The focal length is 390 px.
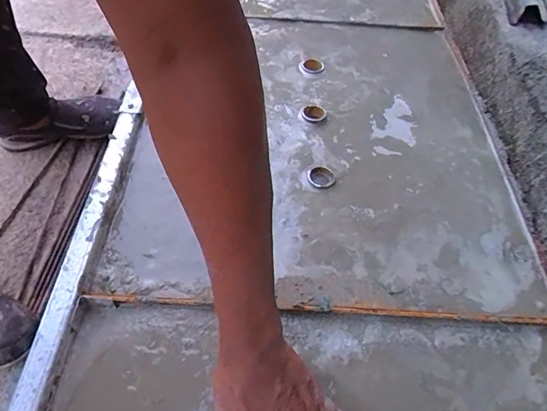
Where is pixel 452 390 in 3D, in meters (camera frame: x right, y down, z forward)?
(0.199, 0.207, 0.450)

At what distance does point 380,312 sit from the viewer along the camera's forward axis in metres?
0.48

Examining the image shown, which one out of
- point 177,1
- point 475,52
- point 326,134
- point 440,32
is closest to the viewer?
point 177,1

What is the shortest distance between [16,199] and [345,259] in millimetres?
622

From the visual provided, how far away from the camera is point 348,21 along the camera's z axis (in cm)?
88.5

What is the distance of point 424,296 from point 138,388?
363 mm

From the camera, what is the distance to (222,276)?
12.58 inches

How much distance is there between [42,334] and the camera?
416 millimetres

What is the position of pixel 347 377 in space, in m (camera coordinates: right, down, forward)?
(0.082, 0.192, 0.445)

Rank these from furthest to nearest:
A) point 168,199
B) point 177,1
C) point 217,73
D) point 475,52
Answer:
1. point 475,52
2. point 168,199
3. point 217,73
4. point 177,1

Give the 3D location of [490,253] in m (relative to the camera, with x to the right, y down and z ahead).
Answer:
(0.301, 0.067, 0.563)

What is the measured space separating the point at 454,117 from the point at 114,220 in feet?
1.99

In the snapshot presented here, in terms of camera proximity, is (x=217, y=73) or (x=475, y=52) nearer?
(x=217, y=73)

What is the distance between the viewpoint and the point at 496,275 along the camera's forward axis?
1.781 feet

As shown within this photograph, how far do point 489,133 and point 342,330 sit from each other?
18.18 inches

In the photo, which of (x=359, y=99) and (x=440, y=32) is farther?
(x=440, y=32)

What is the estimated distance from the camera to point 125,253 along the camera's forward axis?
0.51m

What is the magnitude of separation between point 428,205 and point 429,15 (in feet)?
1.92

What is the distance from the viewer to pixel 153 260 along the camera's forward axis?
0.51 m

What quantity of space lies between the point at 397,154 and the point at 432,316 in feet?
0.92

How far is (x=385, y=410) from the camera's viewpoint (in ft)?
1.40

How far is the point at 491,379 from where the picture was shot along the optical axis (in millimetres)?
464

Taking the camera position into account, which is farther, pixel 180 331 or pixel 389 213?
pixel 389 213
